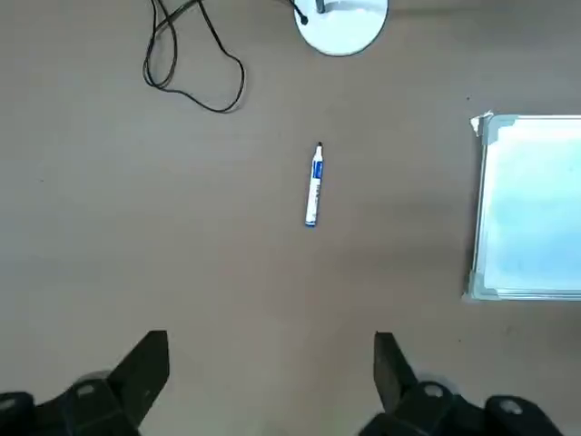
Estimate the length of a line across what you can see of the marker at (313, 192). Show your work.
Real size ≈ 13.8 cm
Edge pixels: (310, 226), (320, 141)
Size in the image = √((320 - 310)² + (226 - 141)²) = 86 px
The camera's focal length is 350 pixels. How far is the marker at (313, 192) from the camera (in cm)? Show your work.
Distance from the camera = focal length × real size / size in the image = 350 × 13.8 / 86 = 56.2 cm
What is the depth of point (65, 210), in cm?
60.9
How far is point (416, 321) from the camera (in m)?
0.603
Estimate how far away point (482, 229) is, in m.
0.565
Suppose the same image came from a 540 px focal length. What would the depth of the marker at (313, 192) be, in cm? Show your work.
Distance from the camera = focal length × real size / size in the image = 540 × 13.8 / 86 = 86.7 cm
